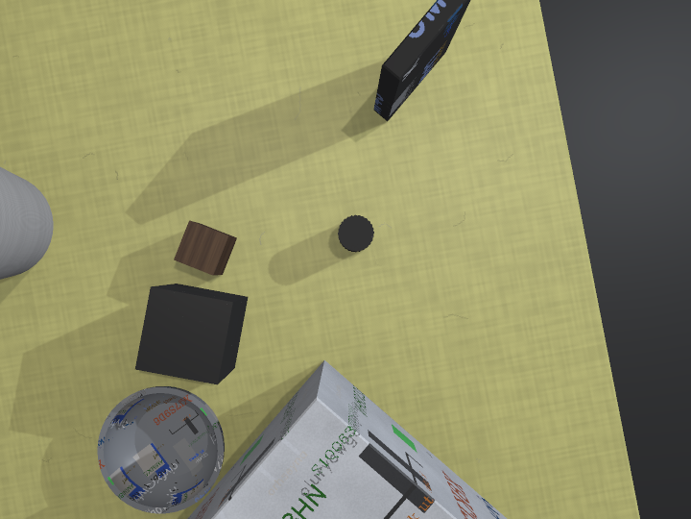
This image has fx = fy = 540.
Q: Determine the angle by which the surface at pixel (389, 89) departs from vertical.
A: 0 degrees
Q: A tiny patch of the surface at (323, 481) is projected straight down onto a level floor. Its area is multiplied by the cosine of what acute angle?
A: 0 degrees
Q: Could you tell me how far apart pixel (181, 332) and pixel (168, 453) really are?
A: 9 centimetres
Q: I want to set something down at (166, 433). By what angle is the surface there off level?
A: 0 degrees
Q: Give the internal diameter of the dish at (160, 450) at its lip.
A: 6 centimetres
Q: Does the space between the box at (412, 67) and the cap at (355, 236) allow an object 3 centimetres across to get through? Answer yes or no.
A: Yes
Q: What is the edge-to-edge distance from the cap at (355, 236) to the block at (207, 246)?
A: 6 centimetres
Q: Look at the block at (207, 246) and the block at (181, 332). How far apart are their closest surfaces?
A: 1 centimetre
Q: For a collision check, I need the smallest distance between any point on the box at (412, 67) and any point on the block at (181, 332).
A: 13 centimetres
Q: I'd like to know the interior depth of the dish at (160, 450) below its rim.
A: 2 centimetres
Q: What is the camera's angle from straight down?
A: 0 degrees
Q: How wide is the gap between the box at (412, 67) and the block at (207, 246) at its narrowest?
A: 11 centimetres
